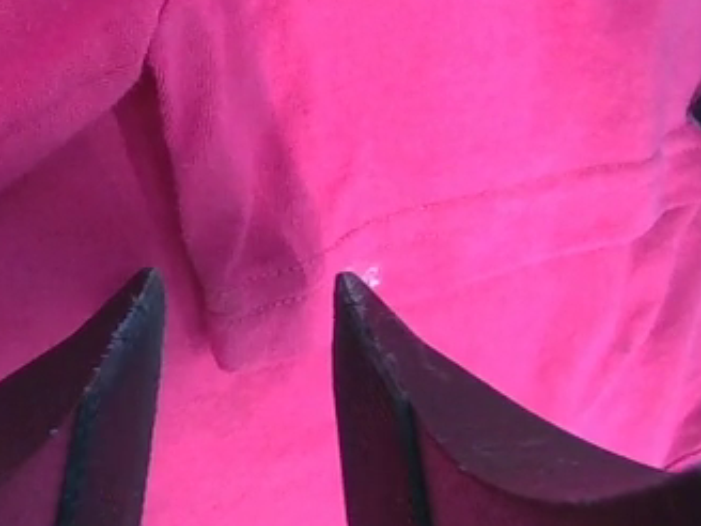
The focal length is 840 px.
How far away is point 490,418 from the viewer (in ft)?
0.298

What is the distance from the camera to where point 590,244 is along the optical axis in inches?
8.77

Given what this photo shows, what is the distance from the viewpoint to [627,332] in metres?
0.257

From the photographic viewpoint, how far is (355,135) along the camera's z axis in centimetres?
16.3

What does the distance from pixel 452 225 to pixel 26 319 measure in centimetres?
9.4

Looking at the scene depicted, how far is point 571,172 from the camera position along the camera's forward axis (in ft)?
0.681

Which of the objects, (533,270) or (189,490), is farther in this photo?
(533,270)

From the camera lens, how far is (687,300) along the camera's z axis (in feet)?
0.882

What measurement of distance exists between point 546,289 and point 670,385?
82mm

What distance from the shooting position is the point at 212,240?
0.483 ft

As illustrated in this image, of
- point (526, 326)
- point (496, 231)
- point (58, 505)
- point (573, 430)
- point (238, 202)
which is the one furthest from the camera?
point (573, 430)

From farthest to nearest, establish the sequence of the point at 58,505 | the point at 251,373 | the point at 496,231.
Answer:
the point at 496,231 > the point at 251,373 > the point at 58,505

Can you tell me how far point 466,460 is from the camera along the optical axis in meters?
0.076

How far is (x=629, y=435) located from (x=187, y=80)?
0.204 m

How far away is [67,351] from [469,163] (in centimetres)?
10.8

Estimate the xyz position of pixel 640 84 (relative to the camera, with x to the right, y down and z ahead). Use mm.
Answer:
(70, -44, 208)

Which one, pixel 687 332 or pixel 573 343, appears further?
pixel 687 332

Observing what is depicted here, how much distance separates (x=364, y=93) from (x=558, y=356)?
0.109m

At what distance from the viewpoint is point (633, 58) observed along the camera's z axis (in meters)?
0.204

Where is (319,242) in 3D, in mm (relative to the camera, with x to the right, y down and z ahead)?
(-6, -4, 162)

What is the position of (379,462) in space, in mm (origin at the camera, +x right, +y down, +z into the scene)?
(3, 23, 102)

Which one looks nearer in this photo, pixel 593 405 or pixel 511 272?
pixel 511 272

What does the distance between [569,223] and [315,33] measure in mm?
93
